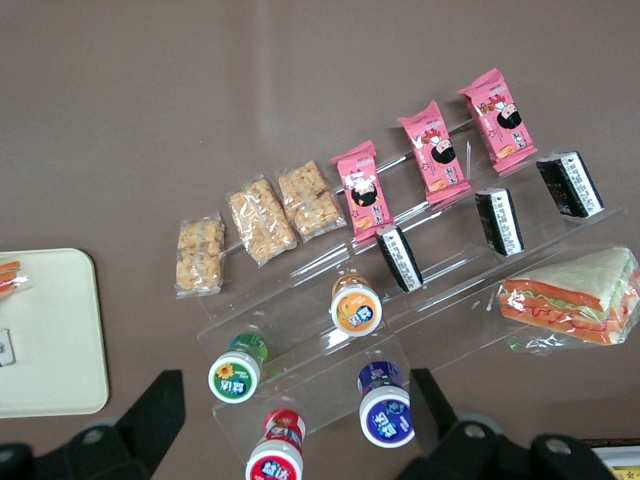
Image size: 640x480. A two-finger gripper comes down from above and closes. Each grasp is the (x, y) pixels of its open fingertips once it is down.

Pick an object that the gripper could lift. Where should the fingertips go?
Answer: [[174, 257], [231, 255]]

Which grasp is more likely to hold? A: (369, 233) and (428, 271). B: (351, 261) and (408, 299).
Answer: A

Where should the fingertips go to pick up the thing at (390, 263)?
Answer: [[378, 266], [416, 246]]

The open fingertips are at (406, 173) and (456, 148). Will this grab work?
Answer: Yes

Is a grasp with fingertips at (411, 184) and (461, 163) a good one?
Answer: Yes

